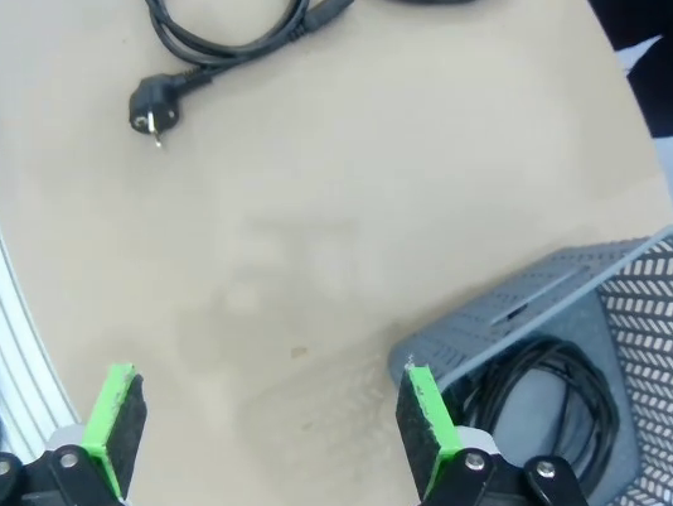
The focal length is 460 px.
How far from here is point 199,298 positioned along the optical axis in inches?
12.88

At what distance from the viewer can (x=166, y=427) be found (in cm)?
32.2

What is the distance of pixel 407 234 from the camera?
1.150 feet

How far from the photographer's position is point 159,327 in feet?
1.057

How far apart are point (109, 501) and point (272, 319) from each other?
26.3 cm

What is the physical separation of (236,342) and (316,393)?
7.2 cm

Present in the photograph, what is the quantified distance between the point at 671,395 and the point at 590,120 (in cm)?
26.5

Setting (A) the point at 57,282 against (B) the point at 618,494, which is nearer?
(A) the point at 57,282

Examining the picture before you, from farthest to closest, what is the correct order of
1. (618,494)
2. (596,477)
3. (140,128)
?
(618,494)
(596,477)
(140,128)

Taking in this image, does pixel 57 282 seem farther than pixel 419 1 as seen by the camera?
No

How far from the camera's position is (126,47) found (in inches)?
12.52

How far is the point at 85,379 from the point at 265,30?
1.014ft

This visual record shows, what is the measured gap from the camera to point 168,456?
321 mm

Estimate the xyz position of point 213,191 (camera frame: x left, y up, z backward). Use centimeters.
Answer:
(9.1, 4.5, -32.9)

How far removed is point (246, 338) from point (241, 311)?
2.1cm

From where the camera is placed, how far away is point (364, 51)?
0.347m

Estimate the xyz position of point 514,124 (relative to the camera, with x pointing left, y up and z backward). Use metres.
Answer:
(-0.154, 0.111, -0.366)

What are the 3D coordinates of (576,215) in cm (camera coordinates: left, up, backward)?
(-21.6, 3.4, -37.4)

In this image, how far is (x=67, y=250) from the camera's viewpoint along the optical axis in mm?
311

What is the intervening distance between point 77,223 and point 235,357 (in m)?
0.159

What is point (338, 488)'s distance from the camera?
341 mm

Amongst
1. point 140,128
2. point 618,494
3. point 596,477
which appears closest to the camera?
point 140,128

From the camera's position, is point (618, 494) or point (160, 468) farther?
point (618, 494)
